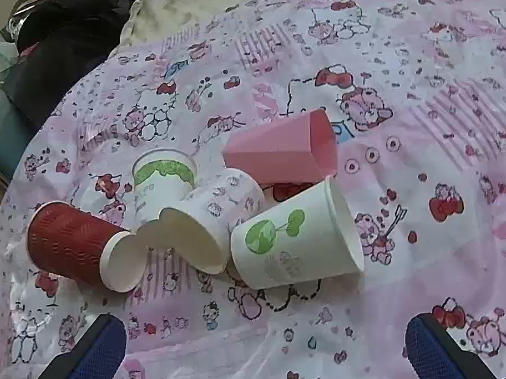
Taking max over x of the image's centre point and the green-banded cup located at x=163, y=182, which would be picked, the object or the centre? Format: JSON Answer: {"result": "the centre"}
If the camera pans right, will the red ribbed cup located at x=80, y=248 drift toward the middle of the frame? Format: JSON Answer: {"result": "no"}
If this photo were rotated 90 degrees counterclockwise, would the green-banded cup located at x=163, y=182 be below or above the red ribbed cup located at x=80, y=248? Format: JSON Answer: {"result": "above"}
